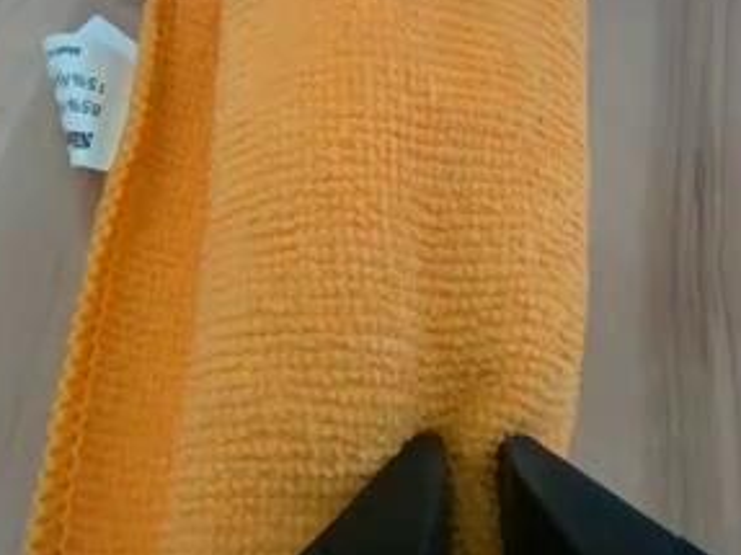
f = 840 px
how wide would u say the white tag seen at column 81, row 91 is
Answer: 1.0 centimeters
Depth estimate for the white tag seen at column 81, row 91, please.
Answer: 11.3 centimeters
